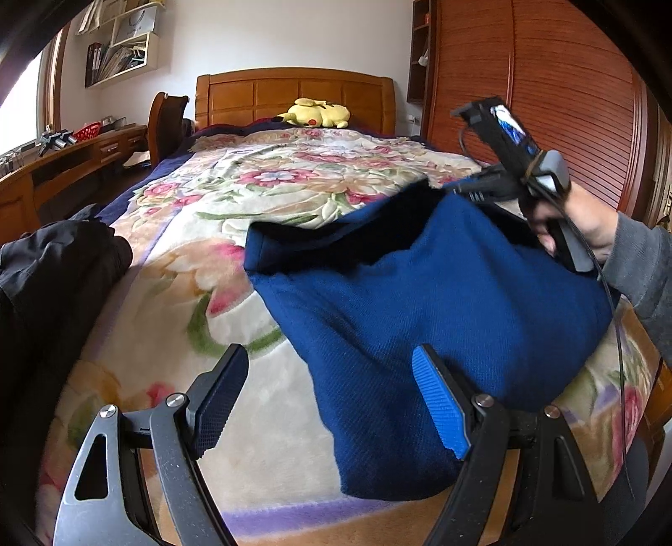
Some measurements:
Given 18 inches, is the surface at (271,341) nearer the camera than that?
Yes.

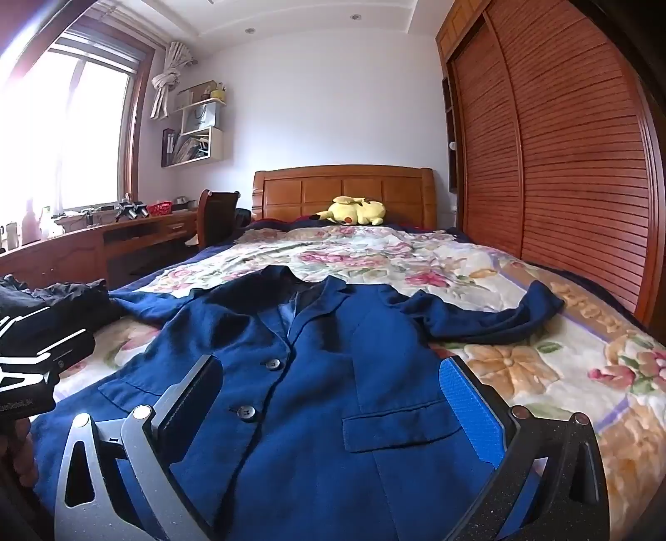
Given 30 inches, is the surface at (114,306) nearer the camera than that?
Yes.

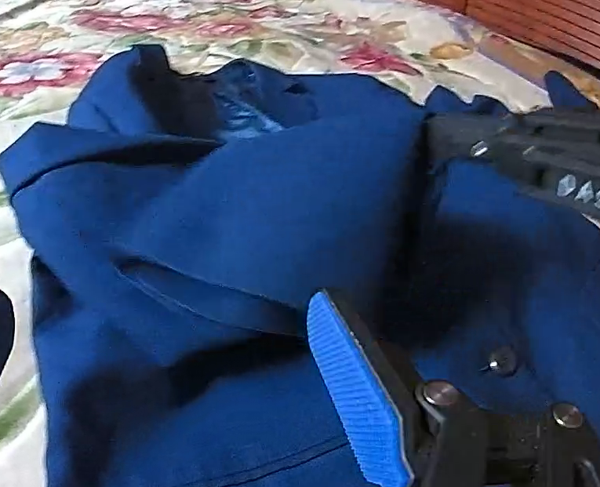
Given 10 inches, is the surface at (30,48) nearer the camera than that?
No.

